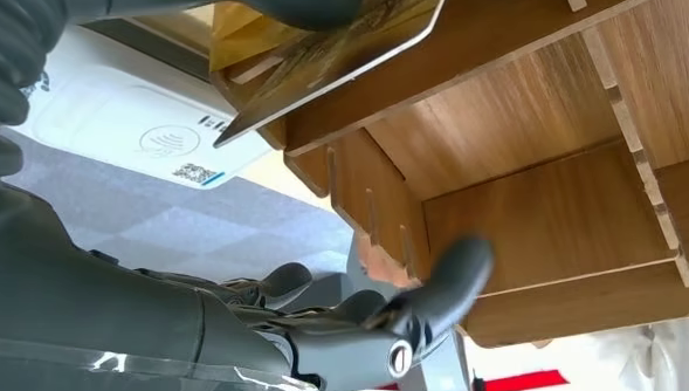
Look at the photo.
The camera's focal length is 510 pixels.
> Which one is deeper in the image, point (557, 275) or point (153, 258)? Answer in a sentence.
It's point (153, 258).
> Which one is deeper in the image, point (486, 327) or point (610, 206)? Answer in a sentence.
It's point (486, 327).
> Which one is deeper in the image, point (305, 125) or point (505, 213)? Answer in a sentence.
It's point (505, 213).
